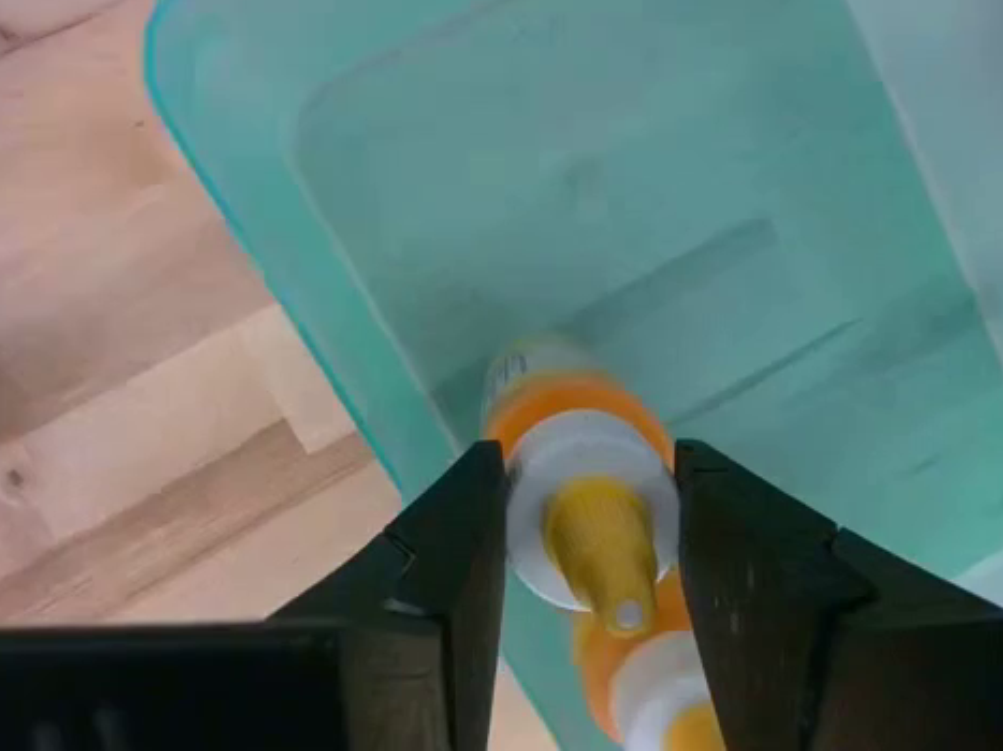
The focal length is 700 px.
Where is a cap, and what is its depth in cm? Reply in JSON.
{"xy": [598, 528], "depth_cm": 8.9}
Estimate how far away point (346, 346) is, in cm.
20.2
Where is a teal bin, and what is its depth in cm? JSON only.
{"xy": [800, 183], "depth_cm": 21.2}
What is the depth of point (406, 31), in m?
0.193
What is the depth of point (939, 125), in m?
0.215
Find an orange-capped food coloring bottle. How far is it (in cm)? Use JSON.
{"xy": [578, 432], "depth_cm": 10.0}
